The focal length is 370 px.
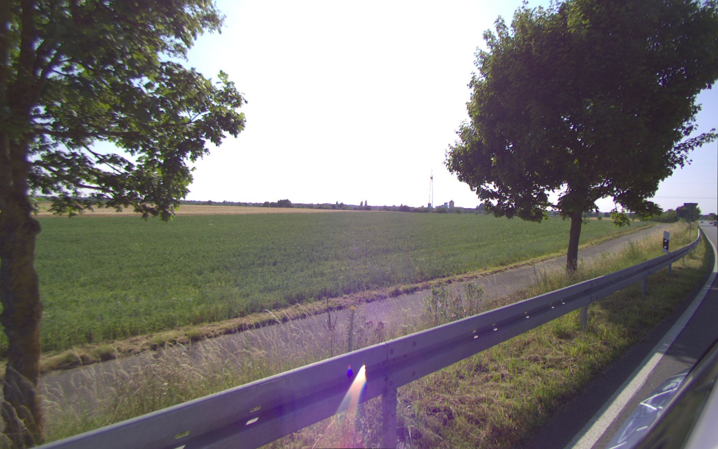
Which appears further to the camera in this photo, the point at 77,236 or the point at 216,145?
the point at 77,236

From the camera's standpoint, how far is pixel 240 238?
3236 cm

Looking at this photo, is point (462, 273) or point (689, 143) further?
point (462, 273)

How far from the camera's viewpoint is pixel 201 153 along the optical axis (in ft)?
13.9

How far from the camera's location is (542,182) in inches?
509

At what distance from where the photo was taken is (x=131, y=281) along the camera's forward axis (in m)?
13.8

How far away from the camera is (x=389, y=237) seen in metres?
33.8

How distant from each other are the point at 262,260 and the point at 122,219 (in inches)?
1883

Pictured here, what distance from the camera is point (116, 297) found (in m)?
11.6

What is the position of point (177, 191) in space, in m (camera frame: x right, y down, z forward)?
(-2.16, -0.33, 4.54)

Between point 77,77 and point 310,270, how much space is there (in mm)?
15784

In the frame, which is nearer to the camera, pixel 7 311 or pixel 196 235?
pixel 7 311

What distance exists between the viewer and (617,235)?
142 feet

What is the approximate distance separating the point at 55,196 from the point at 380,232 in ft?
126

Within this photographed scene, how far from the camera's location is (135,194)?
4394 mm

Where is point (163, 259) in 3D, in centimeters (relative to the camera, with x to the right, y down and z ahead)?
(-979, 194, 1901)

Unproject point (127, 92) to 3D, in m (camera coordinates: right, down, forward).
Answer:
(-1.48, -0.80, 2.43)

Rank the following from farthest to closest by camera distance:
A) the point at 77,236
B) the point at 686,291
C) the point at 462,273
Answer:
the point at 77,236 → the point at 462,273 → the point at 686,291

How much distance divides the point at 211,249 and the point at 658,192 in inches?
861

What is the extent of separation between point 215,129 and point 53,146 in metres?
2.14

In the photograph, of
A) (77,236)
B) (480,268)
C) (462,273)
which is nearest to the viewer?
(462,273)

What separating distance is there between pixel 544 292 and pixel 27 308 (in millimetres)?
15066

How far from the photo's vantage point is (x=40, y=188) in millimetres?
3879
